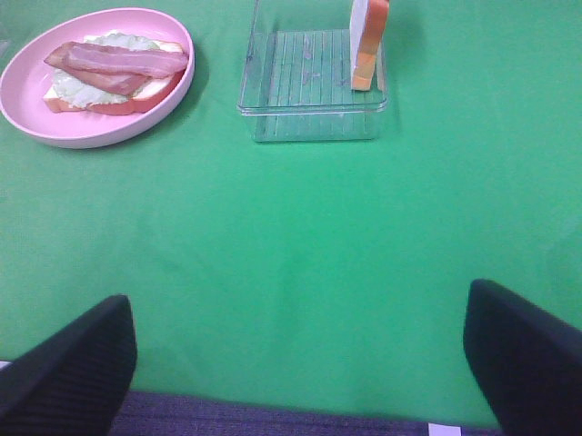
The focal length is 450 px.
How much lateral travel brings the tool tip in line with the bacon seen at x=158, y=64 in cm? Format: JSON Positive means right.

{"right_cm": -12.7}

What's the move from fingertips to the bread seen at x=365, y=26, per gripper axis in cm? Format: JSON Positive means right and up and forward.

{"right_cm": 7.1, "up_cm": 7.3, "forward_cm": 32.3}

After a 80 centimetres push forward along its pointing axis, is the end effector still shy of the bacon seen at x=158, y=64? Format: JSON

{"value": false}

